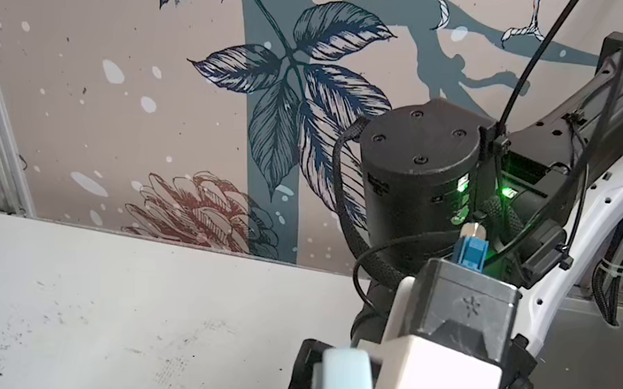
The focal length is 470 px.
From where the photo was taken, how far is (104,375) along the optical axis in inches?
21.40

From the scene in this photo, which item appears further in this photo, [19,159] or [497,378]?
[19,159]

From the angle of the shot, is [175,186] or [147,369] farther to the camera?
[175,186]

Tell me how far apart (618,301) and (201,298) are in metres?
0.669

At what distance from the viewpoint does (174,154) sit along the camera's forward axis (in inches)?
30.59

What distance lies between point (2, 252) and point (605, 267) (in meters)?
0.919

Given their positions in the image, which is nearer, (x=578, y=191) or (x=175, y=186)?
(x=578, y=191)

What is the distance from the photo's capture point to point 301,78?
0.679 meters

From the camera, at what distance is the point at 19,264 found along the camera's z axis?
705 millimetres

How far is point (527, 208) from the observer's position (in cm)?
28.8

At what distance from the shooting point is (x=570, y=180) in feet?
0.936

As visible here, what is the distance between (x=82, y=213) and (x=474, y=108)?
2.244ft

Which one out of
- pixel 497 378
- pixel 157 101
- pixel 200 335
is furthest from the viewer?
pixel 157 101

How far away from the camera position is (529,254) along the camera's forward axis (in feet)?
0.895

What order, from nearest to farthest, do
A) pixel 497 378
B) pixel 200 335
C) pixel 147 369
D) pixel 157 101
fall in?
pixel 497 378
pixel 147 369
pixel 200 335
pixel 157 101

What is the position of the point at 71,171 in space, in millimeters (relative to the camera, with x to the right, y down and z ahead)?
(-401, -29, 832)

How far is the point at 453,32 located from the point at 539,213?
391 millimetres

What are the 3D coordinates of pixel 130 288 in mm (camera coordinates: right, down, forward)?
(-256, 131, 679)

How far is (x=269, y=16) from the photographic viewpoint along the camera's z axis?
65.2 cm

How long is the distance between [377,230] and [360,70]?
44.8cm

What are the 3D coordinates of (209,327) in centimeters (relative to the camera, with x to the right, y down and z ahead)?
(-13.5, 17.0, 62.4)

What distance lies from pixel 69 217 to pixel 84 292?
263 mm

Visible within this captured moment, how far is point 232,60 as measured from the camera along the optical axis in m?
0.687
